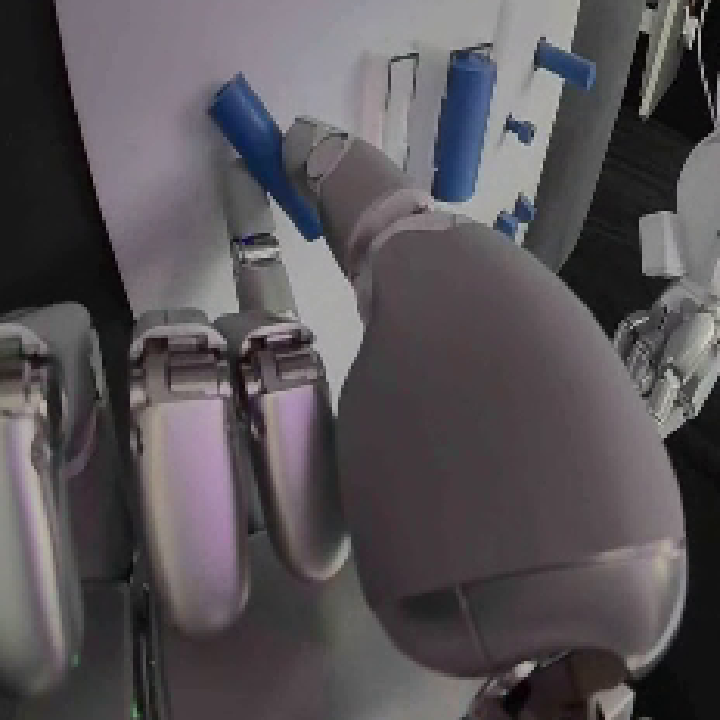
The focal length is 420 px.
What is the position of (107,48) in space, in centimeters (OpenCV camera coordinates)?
(-6.7, -6.3, 8.3)

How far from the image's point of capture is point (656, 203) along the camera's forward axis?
57.32 inches

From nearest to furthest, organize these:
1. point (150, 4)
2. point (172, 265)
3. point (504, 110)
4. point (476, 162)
point (150, 4) → point (172, 265) → point (476, 162) → point (504, 110)

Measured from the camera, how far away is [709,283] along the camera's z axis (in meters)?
0.278

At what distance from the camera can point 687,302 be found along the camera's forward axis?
31.8 centimetres

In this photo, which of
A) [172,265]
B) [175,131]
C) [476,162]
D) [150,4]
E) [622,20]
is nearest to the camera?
[150,4]

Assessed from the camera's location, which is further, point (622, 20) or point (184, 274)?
point (622, 20)

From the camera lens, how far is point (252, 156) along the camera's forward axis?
122 millimetres

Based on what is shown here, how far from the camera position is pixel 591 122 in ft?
1.566

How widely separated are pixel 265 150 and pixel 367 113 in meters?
0.067

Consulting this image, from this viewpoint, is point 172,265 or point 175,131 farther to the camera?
point 172,265

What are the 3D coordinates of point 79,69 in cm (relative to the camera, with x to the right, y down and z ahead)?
(-7.3, -5.7, 8.1)

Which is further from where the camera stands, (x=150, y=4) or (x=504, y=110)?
(x=504, y=110)

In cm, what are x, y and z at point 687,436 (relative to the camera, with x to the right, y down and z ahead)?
(87.1, 20.0, 91.8)

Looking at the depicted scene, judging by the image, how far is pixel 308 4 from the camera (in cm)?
12.1

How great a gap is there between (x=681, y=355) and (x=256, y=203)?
1.198 feet

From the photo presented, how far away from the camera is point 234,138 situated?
117mm

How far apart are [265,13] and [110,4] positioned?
5.2cm

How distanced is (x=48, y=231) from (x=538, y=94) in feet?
1.088

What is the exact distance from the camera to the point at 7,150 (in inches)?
3.10

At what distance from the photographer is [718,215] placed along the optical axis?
257 millimetres

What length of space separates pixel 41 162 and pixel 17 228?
0.017 m
